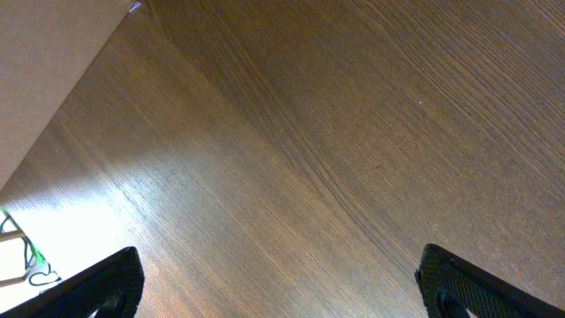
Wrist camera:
| the spot at pixel (304, 178) camera range | 339 mm |
| depth at the spot at pixel (48, 179) | 425 mm |
| true distance the spot at pixel (537, 84) to the spot at pixel (185, 24) | 393 mm |
| camera-to-spot at pixel (401, 45) distance | 305 mm |
| the spot at pixel (523, 92) observed depth | 283 mm |
| viewer distance to the spot at pixel (377, 218) | 324 mm |
| farther-by the spot at pixel (185, 24) vs the spot at pixel (537, 84) | 78 mm |
